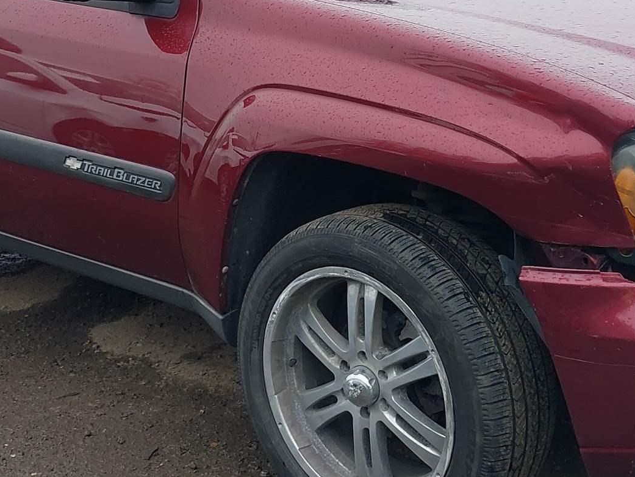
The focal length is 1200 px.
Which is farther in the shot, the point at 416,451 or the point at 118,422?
the point at 118,422

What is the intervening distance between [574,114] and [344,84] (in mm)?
577

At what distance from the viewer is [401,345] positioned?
114 inches

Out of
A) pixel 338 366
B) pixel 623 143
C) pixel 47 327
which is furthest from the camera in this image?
pixel 47 327

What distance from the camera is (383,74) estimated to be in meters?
2.71

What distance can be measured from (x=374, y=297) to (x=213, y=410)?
1093 millimetres

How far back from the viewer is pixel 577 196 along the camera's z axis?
243cm

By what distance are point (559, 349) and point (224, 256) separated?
3.20 feet

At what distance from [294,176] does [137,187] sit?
1.54ft

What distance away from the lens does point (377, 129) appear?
2.67 meters

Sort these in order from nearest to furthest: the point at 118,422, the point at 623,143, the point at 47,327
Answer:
the point at 623,143 < the point at 118,422 < the point at 47,327

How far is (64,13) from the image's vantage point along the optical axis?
3364 millimetres

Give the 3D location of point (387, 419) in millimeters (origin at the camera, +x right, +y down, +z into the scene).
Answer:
(168, 428, 2889)

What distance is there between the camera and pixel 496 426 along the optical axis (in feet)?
8.48

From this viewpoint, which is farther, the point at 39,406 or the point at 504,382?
the point at 39,406

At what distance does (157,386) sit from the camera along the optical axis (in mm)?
3920

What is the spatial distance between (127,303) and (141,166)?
1.49m

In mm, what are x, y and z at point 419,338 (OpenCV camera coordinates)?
(234, 225, 2756)

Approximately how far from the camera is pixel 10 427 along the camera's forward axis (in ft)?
12.0

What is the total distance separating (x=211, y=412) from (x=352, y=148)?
1.30 m

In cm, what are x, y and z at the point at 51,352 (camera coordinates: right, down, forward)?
(-92, 39, 419)

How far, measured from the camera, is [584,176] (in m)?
2.42
